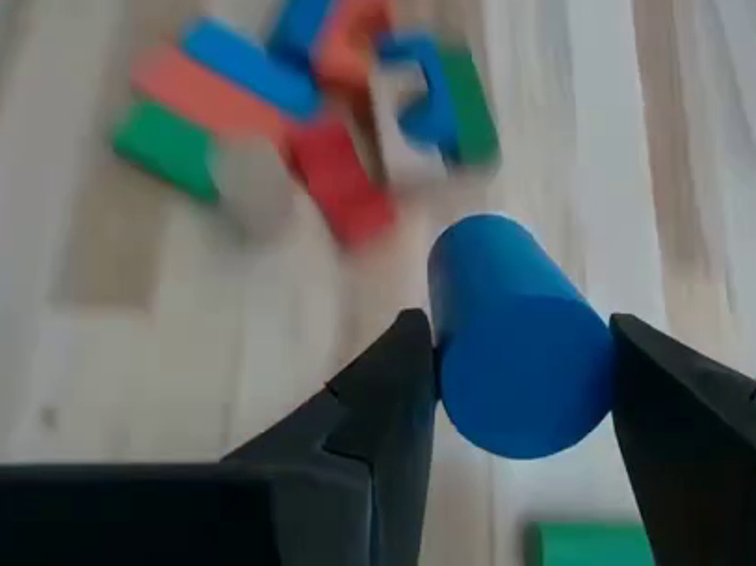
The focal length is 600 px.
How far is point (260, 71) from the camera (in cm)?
32.0
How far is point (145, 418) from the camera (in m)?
0.270
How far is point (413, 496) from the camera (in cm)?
8.3
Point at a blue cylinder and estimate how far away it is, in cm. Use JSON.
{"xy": [521, 327], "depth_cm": 9.5}
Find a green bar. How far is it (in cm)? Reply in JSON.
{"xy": [162, 141], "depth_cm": 29.9}
